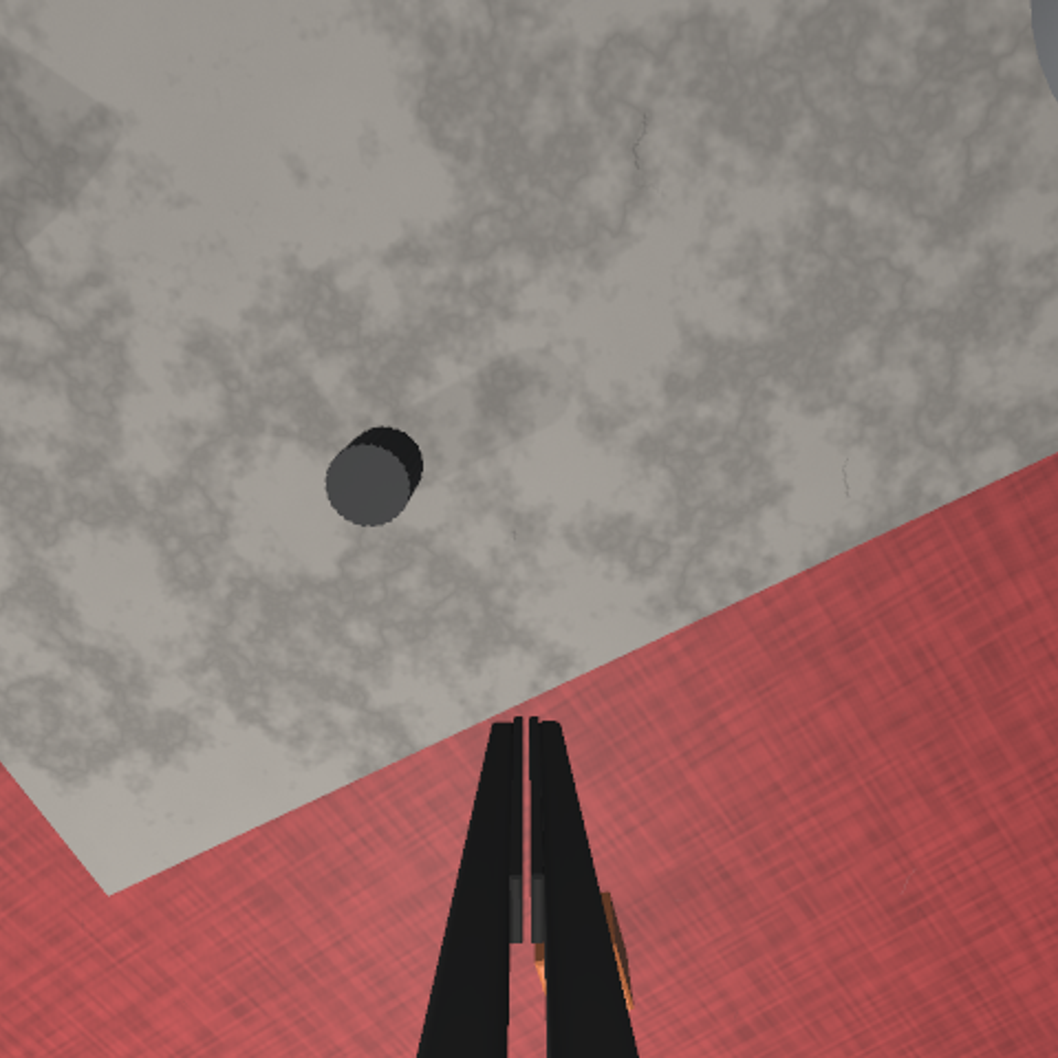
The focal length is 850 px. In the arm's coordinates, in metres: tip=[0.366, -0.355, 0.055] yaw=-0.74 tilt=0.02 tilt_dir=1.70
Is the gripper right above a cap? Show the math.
Cap: at (373, 477)
Spot straight below the gripper: (531, 519)
Offset right in the image ~ -0.041 m
Offset up in the image ~ 0.020 m
Image right, in the arm's axes = (cos(yaw), sin(yaw)) = (cos(-0.74), sin(-0.74)) = (0.738, -0.674)
Image up, in the arm's axes = (-sin(yaw), cos(yaw)) = (0.674, 0.738)
Move = offset right * image right + offset up * image up = -0.041 * (0.738, -0.674) + 0.020 * (0.674, 0.738) = (-0.017, 0.042) m
Target = tip + move = (0.366, -0.355) + (-0.017, 0.042) = (0.349, -0.313) m
Distance to move = sqrt((-0.017)**2 + 0.042**2) = 0.045 m
Lined up (within 0.02 m)? 0.045 >= 0.02, so no
